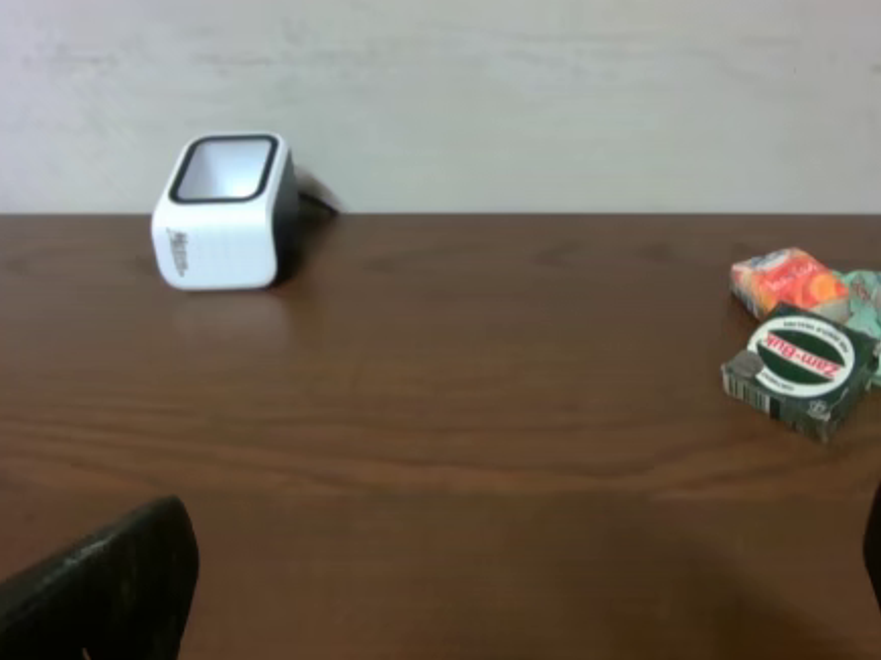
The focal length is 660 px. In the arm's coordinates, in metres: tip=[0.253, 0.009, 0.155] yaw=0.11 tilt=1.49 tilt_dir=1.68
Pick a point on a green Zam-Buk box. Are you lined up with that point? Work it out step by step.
Green Zam-Buk box: at (801, 373)
Going straight down, the gripper lands: below the image
Offset right in the image ≈ 0.150 m
Offset up in the image ≈ 0.230 m
Image right, in the arm's axes = (cos(yaw), sin(yaw)) = (cos(0.11), sin(0.11)) = (0.994, 0.110)
Image up, in the arm's axes = (-sin(yaw), cos(yaw)) = (-0.110, 0.994)
Move = offset right * image right + offset up * image up = 0.150 * (0.994, 0.110) + 0.230 * (-0.110, 0.994) = (0.124, 0.245) m
Target = tip + move = (0.253, 0.009) + (0.124, 0.245) = (0.377, 0.254) m
Distance to move = sqrt(0.124^2 + 0.245^2) = 0.275 m
Lined up (within 0.02 m)? 0.275 >= 0.02, so no
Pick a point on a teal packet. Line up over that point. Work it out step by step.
Teal packet: at (877, 288)
Going straight down, the gripper lands: below the image
Offset right in the image ≈ 0.231 m
Offset up in the image ≈ 0.315 m
Image right, in the arm's axes = (cos(yaw), sin(yaw)) = (cos(0.11), sin(0.11)) = (0.994, 0.110)
Image up, in the arm's axes = (-sin(yaw), cos(yaw)) = (-0.110, 0.994)
Move = offset right * image right + offset up * image up = 0.231 * (0.994, 0.110) + 0.315 * (-0.110, 0.994) = (0.195, 0.339) m
Target = tip + move = (0.253, 0.009) + (0.195, 0.339) = (0.448, 0.348) m
Distance to move = sqrt(0.195^2 + 0.339^2) = 0.391 m
Already lined up (within 0.02 m)? 0.391 >= 0.02, so no
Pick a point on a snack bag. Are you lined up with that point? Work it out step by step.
Snack bag: at (778, 276)
Going straight down, the gripper lands: below the image
Offset right in the image ≈ 0.170 m
Offset up in the image ≈ 0.330 m
Image right, in the arm's axes = (cos(yaw), sin(yaw)) = (cos(0.11), sin(0.11)) = (0.994, 0.110)
Image up, in the arm's axes = (-sin(yaw), cos(yaw)) = (-0.110, 0.994)
Move = offset right * image right + offset up * image up = 0.170 * (0.994, 0.110) + 0.330 * (-0.110, 0.994) = (0.133, 0.347) m
Target = tip + move = (0.253, 0.009) + (0.133, 0.347) = (0.386, 0.356) m
Distance to move = sqrt(0.133^2 + 0.347^2) = 0.372 m
Lined up (within 0.02 m)? 0.372 >= 0.02, so no
